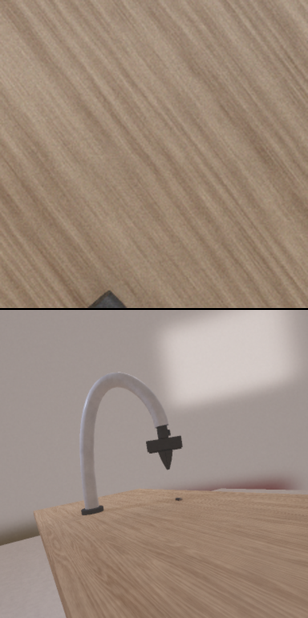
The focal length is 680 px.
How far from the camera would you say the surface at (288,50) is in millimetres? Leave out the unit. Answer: 273
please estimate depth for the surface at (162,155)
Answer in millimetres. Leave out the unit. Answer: 265
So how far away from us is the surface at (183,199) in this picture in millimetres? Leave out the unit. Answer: 265
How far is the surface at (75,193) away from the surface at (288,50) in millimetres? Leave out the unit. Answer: 97
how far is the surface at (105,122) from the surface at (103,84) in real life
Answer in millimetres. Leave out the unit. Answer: 14
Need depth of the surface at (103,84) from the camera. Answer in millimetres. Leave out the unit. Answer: 263
